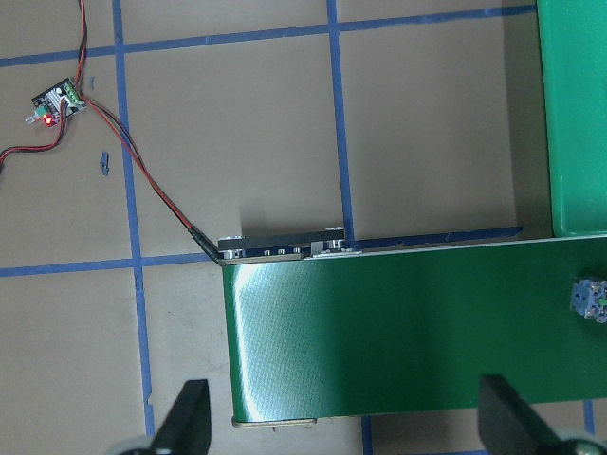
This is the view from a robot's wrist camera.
(1) The point at x=84, y=43 is how far from the camera? Round it.
Solution: Roughly 50 cm from the viewpoint.
(2) Does the gap between the lens and the point at x=62, y=81 exceed 20 cm?
Solution: yep
(3) Quick sanity check: the point at x=10, y=307 more than 30 cm out from the camera?
Solution: yep
(4) What's the depth of the point at x=61, y=115 in this frame? Round it.
Solution: Depth: 48 cm.
(5) distance from camera to the point at x=80, y=409? Round it.
Solution: Close to 50 cm.
(6) How far off is the point at x=254, y=199 from whoever took this picture? Round it.
Solution: Close to 49 cm.
